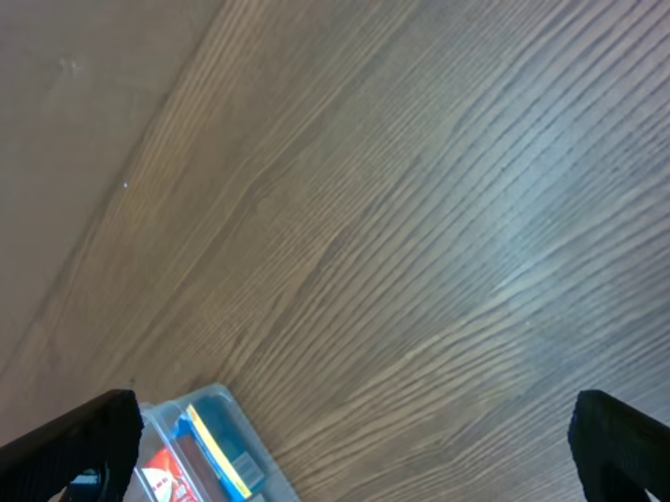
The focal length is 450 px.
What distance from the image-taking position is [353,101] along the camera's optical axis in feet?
1.259

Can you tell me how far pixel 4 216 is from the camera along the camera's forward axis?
50.9 centimetres

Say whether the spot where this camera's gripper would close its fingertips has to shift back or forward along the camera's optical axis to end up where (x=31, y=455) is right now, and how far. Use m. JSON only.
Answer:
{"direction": "back", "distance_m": 0.028}

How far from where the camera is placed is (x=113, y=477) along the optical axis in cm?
8.7

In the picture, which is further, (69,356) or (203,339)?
(69,356)

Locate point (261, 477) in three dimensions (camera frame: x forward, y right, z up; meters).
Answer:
(0.461, -0.074, -0.230)

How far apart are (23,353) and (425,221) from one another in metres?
0.694

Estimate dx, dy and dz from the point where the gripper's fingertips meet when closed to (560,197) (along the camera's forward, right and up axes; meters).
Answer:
(0.216, 0.155, 0.072)

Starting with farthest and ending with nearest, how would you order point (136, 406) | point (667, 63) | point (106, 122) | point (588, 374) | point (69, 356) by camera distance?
1. point (69, 356)
2. point (106, 122)
3. point (588, 374)
4. point (667, 63)
5. point (136, 406)

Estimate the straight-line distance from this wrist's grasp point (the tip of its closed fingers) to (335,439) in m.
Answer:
0.370

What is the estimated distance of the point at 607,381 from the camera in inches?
12.18

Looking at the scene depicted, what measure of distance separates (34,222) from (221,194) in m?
0.248

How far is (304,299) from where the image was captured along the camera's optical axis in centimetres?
43.4

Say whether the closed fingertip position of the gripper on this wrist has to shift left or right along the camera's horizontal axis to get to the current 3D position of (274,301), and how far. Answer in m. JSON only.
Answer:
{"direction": "left", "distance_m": 0.063}

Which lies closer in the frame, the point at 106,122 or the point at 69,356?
the point at 106,122

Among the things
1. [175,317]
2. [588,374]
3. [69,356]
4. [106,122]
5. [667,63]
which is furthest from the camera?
[69,356]

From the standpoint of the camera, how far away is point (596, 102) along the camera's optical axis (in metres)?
0.293

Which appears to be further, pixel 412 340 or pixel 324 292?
pixel 324 292

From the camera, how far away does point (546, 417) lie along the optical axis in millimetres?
333

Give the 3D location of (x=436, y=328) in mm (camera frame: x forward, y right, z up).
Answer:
(370, 83, -63)

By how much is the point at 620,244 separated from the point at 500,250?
0.257 feet

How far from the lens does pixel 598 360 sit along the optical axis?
0.311 m

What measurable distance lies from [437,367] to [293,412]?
16.5cm

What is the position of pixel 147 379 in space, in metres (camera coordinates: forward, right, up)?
(0.571, -0.234, -0.161)

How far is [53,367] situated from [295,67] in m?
0.576

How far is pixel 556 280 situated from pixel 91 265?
1.819ft

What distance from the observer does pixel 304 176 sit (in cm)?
41.8
